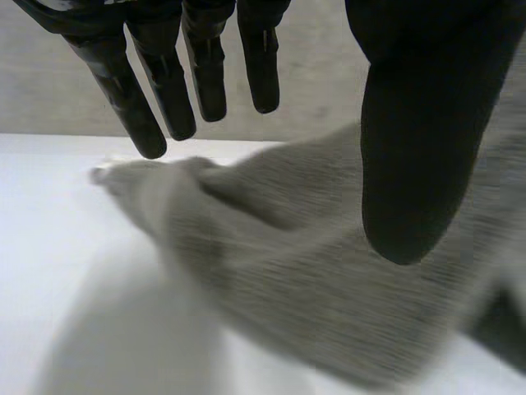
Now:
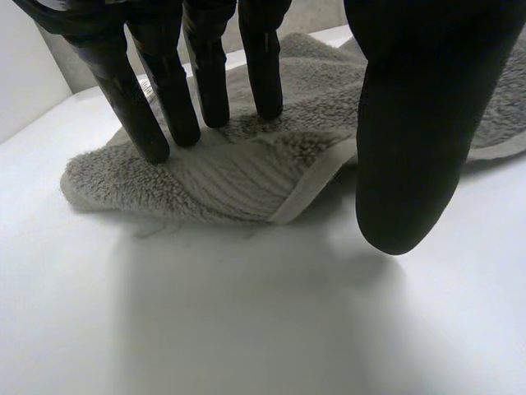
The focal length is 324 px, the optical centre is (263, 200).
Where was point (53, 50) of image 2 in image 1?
out of view
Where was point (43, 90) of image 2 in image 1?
out of view
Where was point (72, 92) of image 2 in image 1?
out of view
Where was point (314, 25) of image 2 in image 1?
[200, 134]
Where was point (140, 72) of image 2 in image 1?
[10, 132]
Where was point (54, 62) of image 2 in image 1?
out of view
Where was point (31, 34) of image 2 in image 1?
out of view
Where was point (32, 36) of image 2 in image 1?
out of view
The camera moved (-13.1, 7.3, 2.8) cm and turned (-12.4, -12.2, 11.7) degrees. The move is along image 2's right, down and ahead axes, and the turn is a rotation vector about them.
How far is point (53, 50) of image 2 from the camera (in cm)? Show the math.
Match in image 1: out of view, so can't triangulate
Estimated depth ≈ 59.6 cm
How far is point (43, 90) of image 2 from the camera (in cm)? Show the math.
Match in image 1: out of view, so can't triangulate
Estimated depth ≈ 54.3 cm
